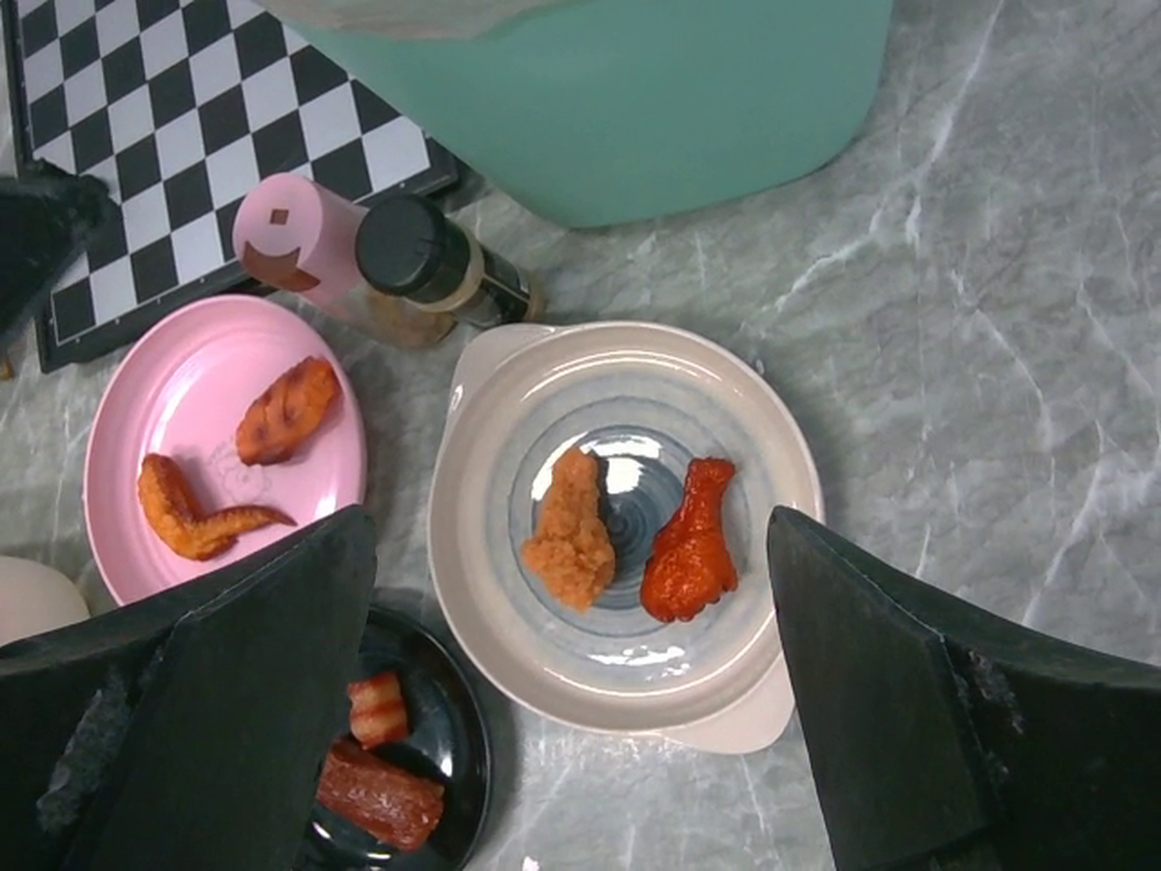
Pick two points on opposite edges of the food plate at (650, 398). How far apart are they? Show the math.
Physical size ~ 18.4 cm
Edges: (591, 728), (655, 325)
Size in the image = sqrt((655 - 591)**2 + (728 - 325)**2) = 408 px
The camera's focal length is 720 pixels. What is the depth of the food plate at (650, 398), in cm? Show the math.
Distance = focal length * physical size / size in the image = 720 * 18.4 / 408 = 32.5 cm
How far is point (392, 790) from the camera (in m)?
0.350
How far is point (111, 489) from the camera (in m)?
0.426
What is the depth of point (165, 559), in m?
0.423
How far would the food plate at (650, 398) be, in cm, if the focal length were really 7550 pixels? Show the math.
Distance = focal length * physical size / size in the image = 7550 * 18.4 / 408 = 340.5 cm
